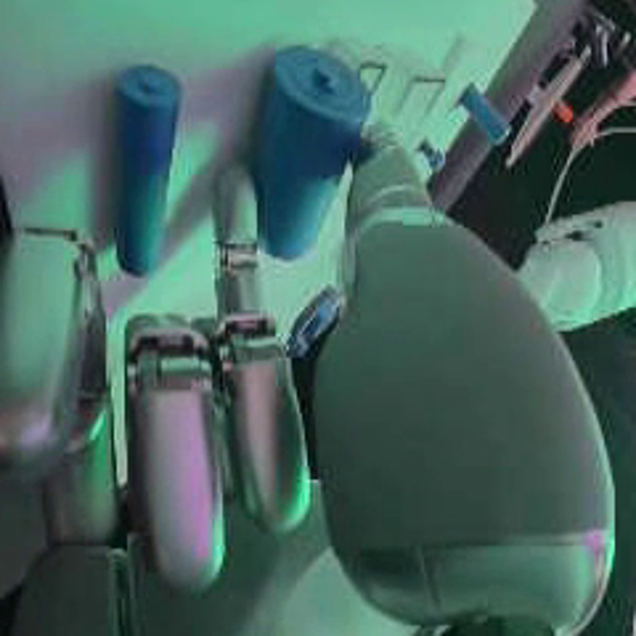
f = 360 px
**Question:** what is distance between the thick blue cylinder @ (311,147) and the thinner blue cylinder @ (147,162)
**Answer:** Close to 54 millimetres.

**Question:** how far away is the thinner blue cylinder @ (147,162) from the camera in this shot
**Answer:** Looks like 77 millimetres.

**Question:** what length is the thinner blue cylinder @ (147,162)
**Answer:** I'd put the thinner blue cylinder @ (147,162) at 50 millimetres.

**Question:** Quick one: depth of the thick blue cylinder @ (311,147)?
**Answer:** Depth: 112 millimetres.

